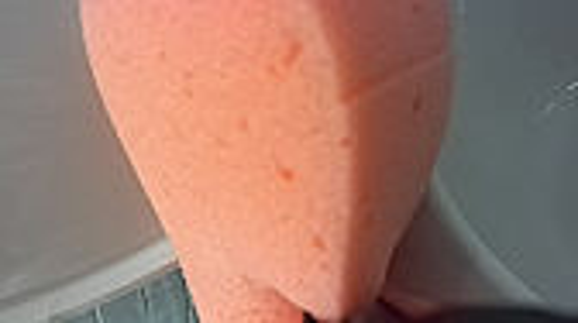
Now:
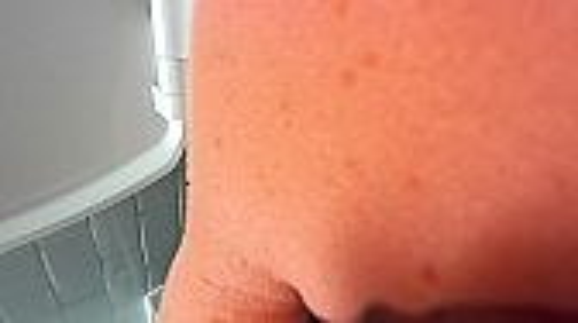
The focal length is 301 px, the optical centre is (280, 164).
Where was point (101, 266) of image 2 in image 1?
[145, 294]
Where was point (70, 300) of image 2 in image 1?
out of view
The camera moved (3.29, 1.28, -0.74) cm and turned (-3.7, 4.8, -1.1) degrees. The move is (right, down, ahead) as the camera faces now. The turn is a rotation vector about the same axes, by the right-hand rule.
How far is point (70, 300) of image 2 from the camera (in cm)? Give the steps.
Same point in image 1: out of view, so can't triangulate
Depth by eye ≈ 59.4 cm
